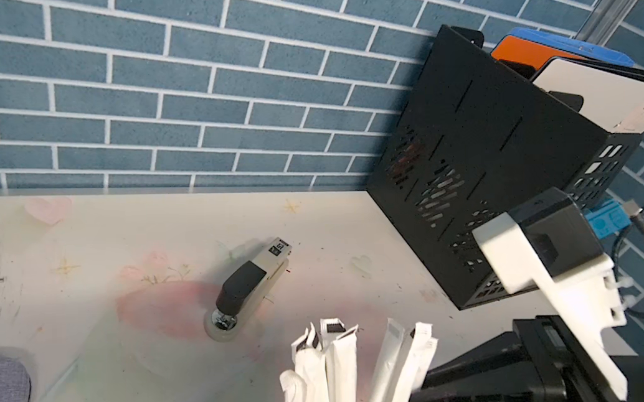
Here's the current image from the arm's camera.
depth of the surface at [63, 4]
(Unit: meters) 0.40 m.
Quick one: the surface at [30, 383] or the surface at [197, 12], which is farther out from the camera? The surface at [197, 12].
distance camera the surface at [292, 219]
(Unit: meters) 0.63 m.
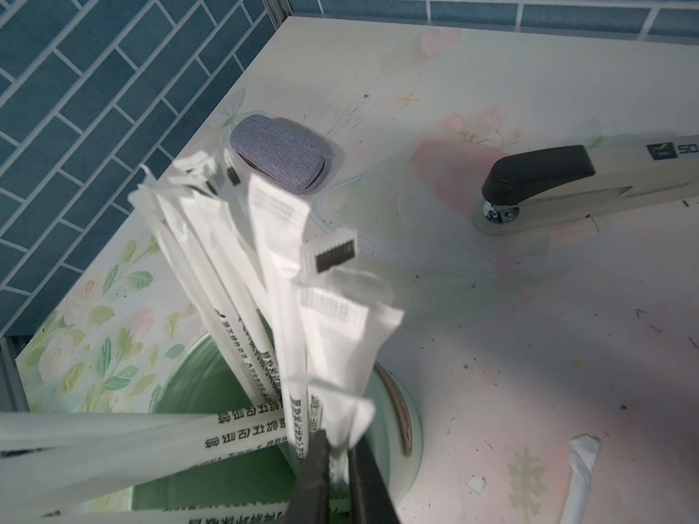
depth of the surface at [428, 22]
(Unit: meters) 0.43 m.
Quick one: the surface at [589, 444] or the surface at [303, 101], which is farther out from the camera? The surface at [303, 101].
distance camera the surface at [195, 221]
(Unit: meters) 0.09 m.
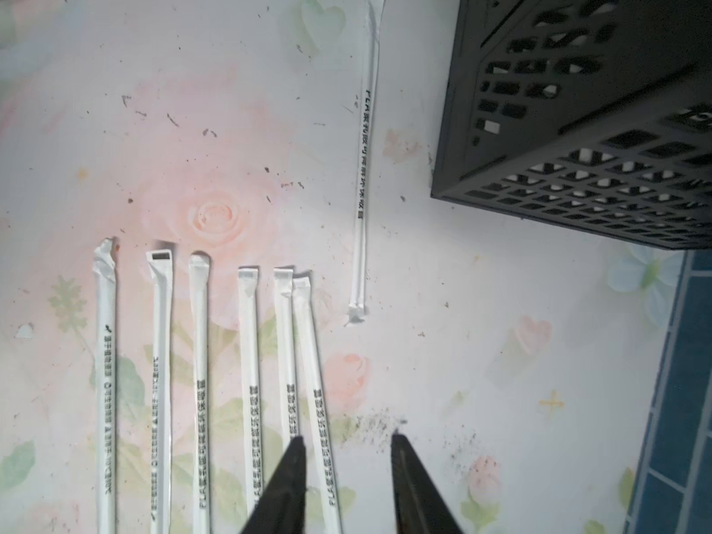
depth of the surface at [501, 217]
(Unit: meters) 0.27 m.
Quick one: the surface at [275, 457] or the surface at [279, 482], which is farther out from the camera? The surface at [275, 457].
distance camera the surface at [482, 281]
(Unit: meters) 0.27 m.
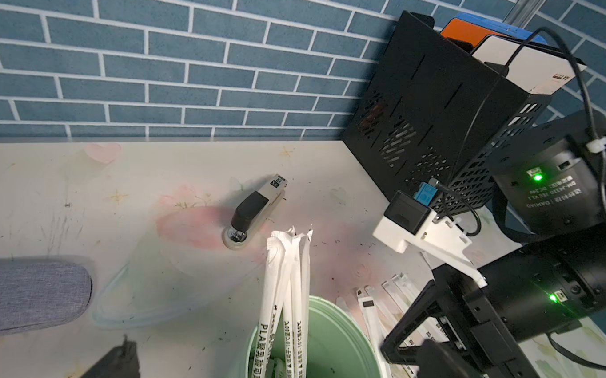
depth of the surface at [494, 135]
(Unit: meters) 0.46 m.
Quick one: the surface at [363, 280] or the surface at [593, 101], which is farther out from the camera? The surface at [593, 101].
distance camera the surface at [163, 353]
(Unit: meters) 0.31 m.
